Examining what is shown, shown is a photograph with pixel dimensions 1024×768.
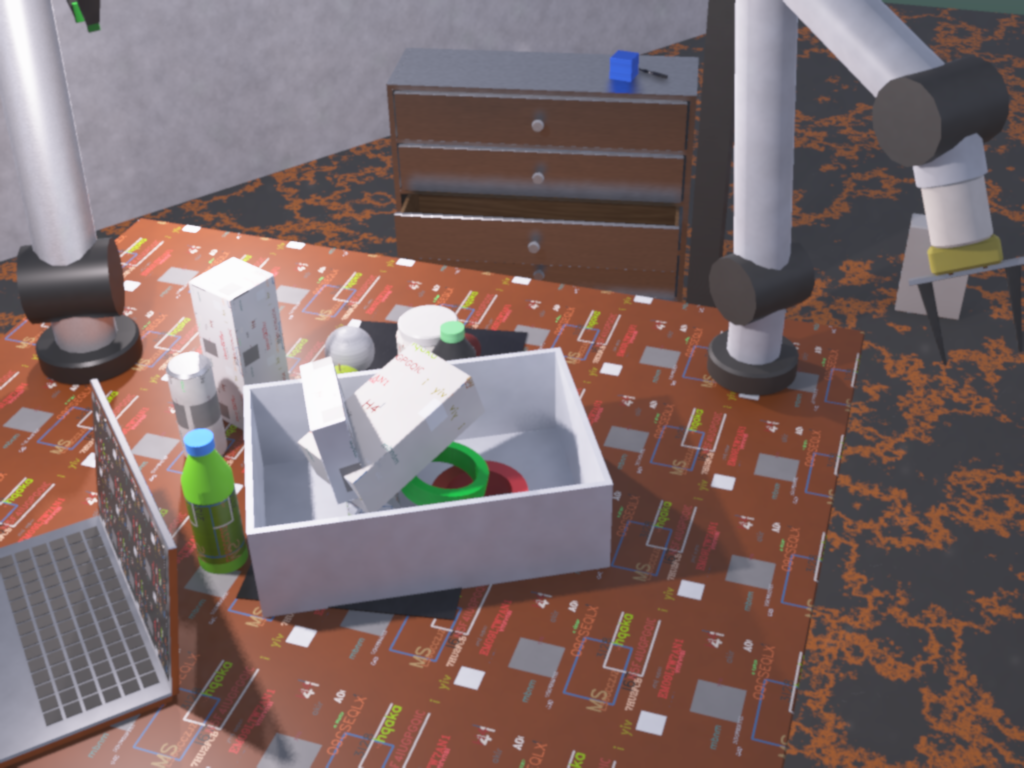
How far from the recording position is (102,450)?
136.1 centimetres

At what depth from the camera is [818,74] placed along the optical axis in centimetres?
478.9

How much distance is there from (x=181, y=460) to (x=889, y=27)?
3.139ft

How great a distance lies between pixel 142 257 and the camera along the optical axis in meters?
1.962

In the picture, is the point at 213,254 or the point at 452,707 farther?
the point at 213,254

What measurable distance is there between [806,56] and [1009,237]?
4.885 feet

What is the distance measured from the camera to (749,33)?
141.9 cm

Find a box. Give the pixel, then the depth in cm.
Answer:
(239, 331), 150.5 cm

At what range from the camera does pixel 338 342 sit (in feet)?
5.412

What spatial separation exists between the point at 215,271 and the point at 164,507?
29.0cm

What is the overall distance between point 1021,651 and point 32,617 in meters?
1.896

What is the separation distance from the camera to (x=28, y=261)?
5.312ft

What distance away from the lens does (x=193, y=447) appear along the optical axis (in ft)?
4.271

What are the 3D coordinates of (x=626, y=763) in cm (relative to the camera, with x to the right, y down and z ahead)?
(10.7, 35.6, 117.9)

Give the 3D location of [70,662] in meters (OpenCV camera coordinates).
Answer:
(-0.448, 0.283, 1.275)

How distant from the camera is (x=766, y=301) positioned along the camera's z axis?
1.556 meters

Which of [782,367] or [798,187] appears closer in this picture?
[782,367]

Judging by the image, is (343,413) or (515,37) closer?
(343,413)
